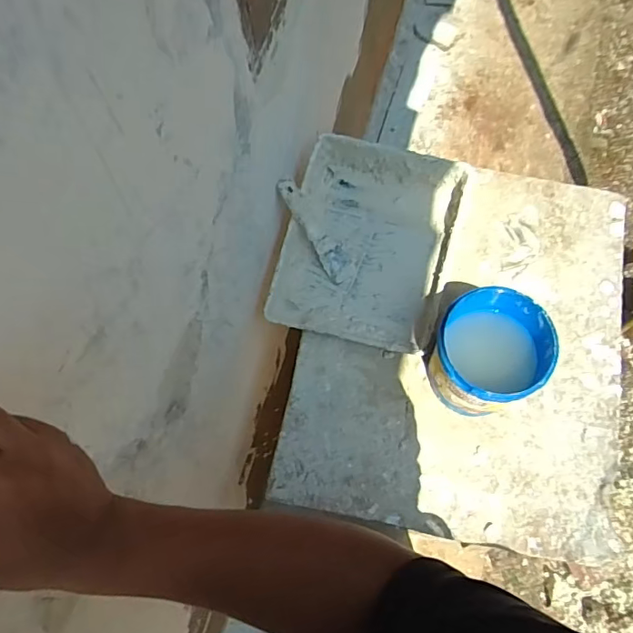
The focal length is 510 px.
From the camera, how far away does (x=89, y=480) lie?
11.00 inches

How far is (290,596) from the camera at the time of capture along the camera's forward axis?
1.018 ft

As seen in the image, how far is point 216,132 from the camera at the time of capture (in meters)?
0.64

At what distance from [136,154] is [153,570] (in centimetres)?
35.9

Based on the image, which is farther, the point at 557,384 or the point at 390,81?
the point at 390,81

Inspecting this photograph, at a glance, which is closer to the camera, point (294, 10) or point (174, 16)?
point (174, 16)

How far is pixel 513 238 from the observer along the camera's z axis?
947 mm

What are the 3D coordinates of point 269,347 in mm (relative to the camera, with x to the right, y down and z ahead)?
(-93, 69, 1071)

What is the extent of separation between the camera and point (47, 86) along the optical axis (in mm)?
374

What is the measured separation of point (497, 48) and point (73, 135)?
76.13 inches

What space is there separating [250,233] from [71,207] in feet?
1.34

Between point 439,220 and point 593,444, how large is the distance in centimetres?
46.8

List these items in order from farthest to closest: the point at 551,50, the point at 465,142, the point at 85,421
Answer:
1. the point at 551,50
2. the point at 465,142
3. the point at 85,421

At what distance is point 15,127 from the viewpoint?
354mm

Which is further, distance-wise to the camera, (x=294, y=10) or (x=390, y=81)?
(x=390, y=81)

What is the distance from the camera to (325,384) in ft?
2.75

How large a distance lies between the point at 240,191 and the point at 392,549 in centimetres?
55.8

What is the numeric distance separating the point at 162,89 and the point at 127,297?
19.7 centimetres

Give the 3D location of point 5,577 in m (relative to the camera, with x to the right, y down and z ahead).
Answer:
(-0.147, 0.125, 0.247)

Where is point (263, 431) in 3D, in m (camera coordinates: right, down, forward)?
(-0.111, 0.251, 1.097)

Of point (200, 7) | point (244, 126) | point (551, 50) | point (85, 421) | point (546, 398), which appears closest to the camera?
point (85, 421)

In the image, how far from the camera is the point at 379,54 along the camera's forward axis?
5.529 feet

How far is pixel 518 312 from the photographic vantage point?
2.444 feet
